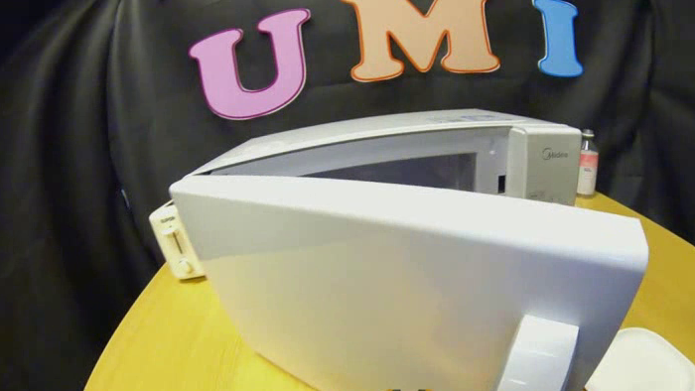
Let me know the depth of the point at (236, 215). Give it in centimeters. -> 19.4 cm
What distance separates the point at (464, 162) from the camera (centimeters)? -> 33.4 cm
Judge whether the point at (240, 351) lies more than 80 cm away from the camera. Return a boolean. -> false
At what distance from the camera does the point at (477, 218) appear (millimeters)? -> 101 mm
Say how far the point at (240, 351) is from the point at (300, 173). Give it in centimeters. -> 25.9 cm
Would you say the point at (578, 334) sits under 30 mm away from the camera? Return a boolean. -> false
